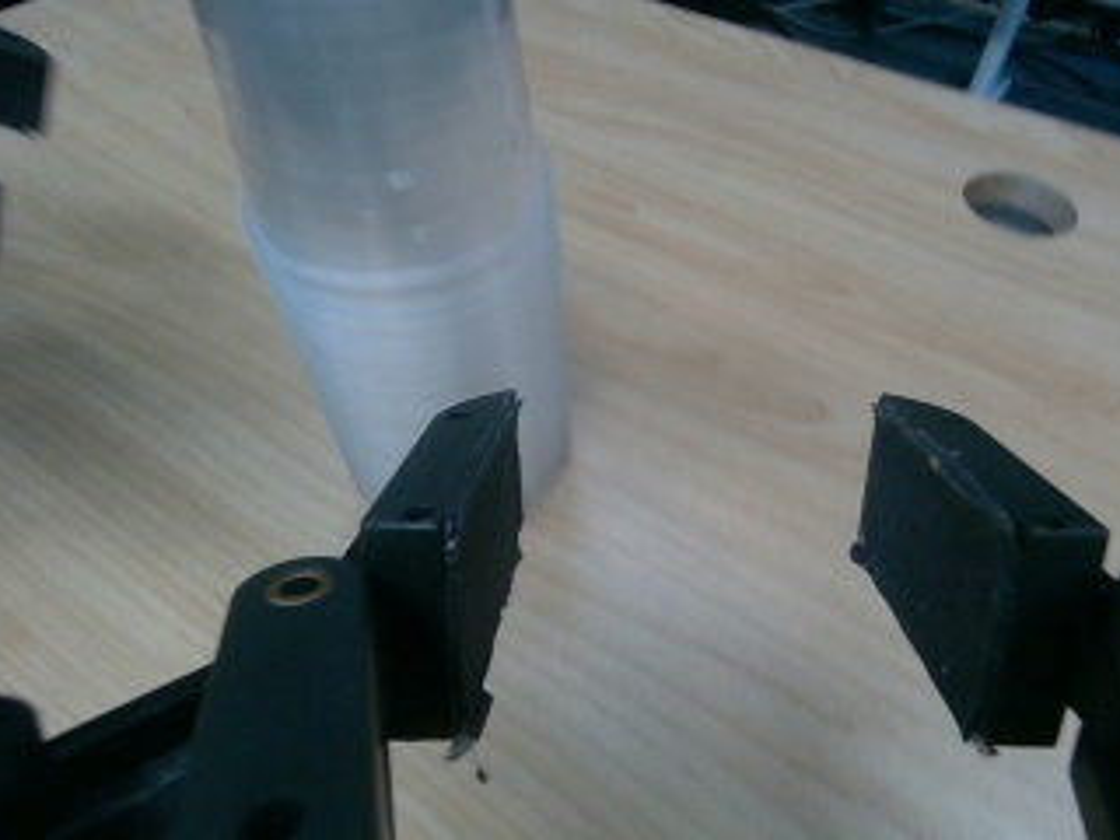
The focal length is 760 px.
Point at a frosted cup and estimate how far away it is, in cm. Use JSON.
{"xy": [400, 208], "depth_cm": 14.6}
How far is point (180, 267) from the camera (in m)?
0.301
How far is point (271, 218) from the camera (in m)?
0.151
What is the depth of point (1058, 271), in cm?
31.3
